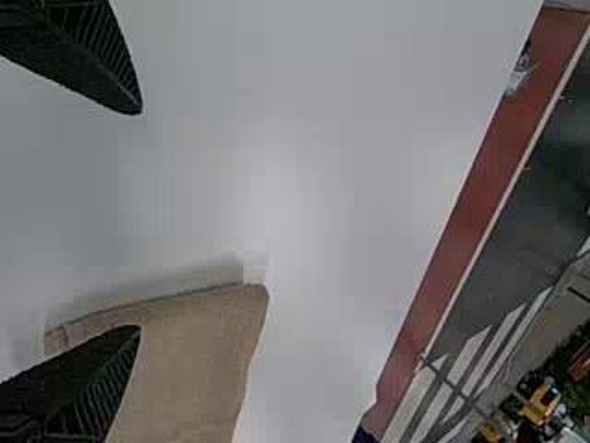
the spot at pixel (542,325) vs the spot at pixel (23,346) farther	the spot at pixel (542,325)
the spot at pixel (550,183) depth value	337.4 cm
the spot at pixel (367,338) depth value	62.3 cm
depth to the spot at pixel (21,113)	20.9 cm
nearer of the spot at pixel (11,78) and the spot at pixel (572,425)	the spot at pixel (11,78)
